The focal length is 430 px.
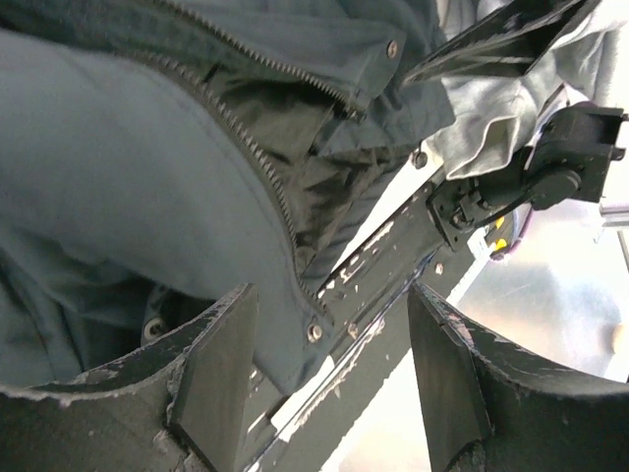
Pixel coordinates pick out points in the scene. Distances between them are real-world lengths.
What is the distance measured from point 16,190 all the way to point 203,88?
7.7 centimetres

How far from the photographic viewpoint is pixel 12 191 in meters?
0.141

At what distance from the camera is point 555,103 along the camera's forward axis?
1.855 feet

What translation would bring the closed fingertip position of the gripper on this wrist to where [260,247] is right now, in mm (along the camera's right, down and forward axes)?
(-30, -14, 44)

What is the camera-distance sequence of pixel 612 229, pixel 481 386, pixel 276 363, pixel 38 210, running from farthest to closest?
1. pixel 612 229
2. pixel 276 363
3. pixel 38 210
4. pixel 481 386

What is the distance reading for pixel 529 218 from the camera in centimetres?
55.3

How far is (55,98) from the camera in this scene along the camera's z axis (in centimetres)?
14.2

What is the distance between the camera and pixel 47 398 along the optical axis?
42 mm

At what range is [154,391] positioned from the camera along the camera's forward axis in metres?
0.067

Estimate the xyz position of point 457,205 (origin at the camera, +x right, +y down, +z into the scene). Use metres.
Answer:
(0.155, -0.033, 0.450)

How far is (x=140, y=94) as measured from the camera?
0.159m

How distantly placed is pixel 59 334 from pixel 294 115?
19.6 centimetres

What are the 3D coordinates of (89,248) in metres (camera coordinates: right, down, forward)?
(-0.080, 0.004, 0.156)

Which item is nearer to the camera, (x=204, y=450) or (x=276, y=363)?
(x=204, y=450)

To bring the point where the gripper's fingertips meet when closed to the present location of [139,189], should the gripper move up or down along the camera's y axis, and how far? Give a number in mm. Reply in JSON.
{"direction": "up", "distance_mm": 36}

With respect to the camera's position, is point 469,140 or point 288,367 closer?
point 288,367

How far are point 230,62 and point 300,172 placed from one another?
122 millimetres

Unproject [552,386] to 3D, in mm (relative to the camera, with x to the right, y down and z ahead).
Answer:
(34, 22, 59)

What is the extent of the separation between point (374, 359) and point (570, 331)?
417mm

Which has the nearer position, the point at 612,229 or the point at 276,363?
the point at 276,363

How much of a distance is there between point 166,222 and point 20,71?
0.213 feet

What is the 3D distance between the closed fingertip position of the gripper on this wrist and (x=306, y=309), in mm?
90

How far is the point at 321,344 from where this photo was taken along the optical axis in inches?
9.44

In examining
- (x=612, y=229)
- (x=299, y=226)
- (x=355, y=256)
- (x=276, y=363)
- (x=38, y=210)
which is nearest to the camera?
(x=38, y=210)

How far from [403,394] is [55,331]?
298mm

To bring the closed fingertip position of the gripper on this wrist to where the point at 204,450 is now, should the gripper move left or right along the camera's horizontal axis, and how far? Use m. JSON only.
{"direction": "left", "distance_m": 0.029}

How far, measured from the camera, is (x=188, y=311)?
227 mm
